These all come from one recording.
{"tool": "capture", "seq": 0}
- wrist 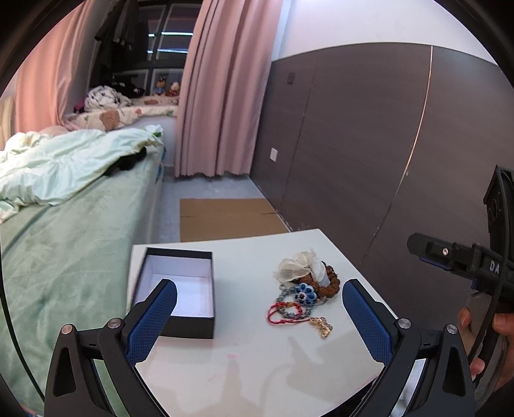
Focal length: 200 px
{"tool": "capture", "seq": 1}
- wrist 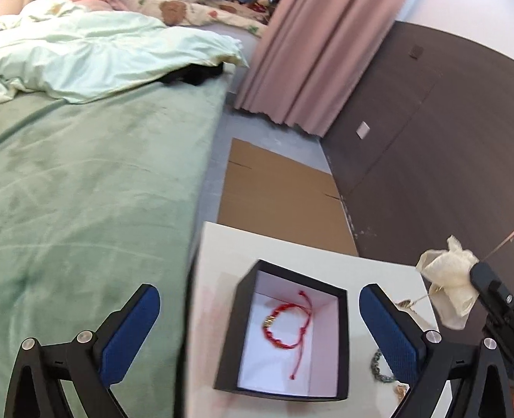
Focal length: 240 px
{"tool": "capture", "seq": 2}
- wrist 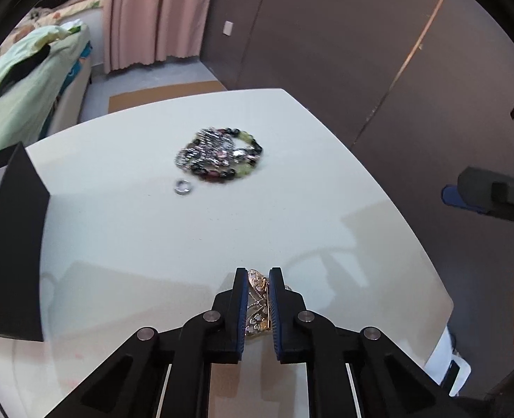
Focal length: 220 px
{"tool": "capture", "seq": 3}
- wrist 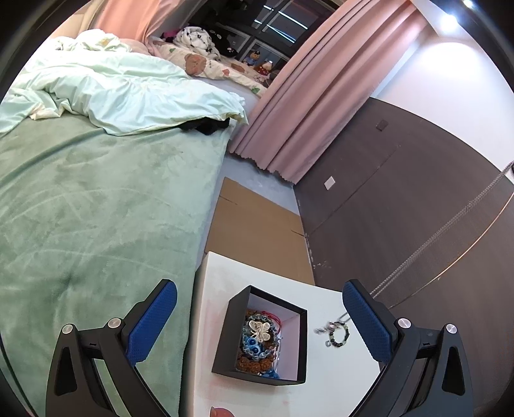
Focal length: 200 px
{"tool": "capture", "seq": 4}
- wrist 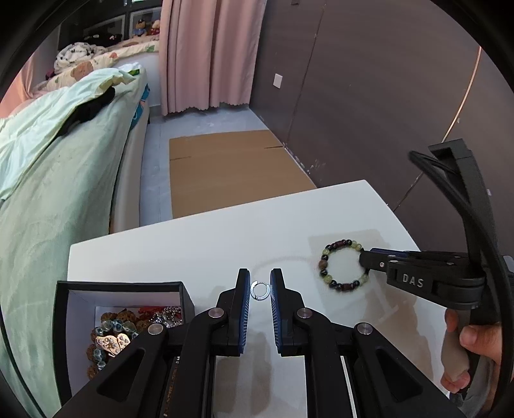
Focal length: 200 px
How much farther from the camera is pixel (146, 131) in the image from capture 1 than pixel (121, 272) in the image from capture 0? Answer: 8.3 centimetres
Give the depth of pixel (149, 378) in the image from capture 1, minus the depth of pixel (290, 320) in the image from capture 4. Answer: 7.2 centimetres
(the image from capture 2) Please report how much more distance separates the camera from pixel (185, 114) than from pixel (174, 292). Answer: approximately 9.2 centimetres
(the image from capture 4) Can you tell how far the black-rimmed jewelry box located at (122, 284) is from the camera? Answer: approximately 10.1 centimetres
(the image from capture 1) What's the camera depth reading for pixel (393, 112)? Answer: approximately 104.5 centimetres
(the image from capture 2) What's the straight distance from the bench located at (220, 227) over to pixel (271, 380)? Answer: approximately 10.2 centimetres
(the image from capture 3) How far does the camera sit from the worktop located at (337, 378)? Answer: approximately 26.9 centimetres
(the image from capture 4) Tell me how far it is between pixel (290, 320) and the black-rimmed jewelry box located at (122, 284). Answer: approximately 10.4 centimetres
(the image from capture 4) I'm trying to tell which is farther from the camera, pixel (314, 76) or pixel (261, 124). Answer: pixel (261, 124)
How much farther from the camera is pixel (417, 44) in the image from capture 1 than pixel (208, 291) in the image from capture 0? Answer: 57.6 centimetres
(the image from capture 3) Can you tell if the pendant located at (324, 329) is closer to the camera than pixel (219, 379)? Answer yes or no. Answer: no
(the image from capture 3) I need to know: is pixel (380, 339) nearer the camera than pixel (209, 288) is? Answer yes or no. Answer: yes
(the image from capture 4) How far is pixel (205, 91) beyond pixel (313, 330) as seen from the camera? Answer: approximately 109.0 centimetres
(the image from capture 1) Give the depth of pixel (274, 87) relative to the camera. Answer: approximately 141.4 centimetres
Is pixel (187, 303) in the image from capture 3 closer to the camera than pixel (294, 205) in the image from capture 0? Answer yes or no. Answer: yes
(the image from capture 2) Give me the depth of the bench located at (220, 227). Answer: approximately 14.2 centimetres
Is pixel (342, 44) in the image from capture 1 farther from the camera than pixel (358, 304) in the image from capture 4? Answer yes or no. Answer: yes
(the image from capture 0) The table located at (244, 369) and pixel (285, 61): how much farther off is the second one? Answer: approximately 108.0 centimetres
